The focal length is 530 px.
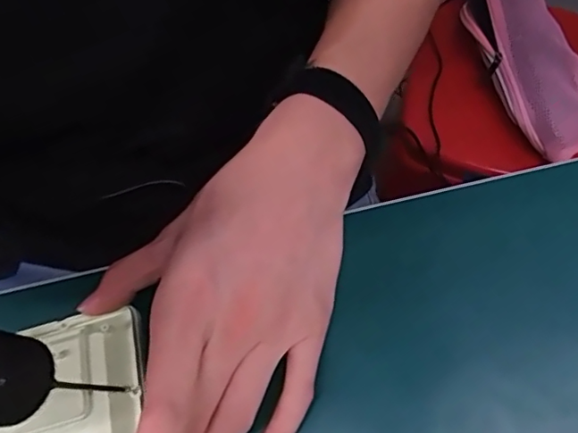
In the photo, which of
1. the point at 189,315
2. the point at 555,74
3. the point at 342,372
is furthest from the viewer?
the point at 555,74

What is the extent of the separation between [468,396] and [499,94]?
44.3cm

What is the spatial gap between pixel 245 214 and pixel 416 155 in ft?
1.500

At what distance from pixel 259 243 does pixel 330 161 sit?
6.0 centimetres

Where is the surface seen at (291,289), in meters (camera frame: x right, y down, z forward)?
(0.003, 0.037, 0.269)

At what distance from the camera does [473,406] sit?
0.869 feet

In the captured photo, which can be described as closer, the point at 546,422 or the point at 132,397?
the point at 546,422

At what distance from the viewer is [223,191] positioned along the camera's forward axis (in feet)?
0.890

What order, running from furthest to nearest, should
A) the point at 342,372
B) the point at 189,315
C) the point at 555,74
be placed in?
the point at 555,74 > the point at 342,372 > the point at 189,315

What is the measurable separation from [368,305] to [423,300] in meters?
0.032

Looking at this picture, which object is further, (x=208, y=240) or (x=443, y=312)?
(x=443, y=312)

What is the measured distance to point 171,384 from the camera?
0.242 meters

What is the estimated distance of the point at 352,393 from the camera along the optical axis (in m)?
0.278

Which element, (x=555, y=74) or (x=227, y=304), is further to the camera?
(x=555, y=74)

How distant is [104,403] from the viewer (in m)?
0.293

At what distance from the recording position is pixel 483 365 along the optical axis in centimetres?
27.6

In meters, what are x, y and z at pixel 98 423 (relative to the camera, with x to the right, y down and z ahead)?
(-0.091, 0.104, 0.289)

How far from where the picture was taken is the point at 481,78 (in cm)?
62.2

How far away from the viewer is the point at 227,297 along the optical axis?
10.12 inches

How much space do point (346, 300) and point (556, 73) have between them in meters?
0.449

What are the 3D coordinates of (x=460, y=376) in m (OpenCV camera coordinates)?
(0.093, 0.087, 0.274)

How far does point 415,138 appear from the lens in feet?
2.218

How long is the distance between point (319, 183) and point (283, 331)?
79 mm
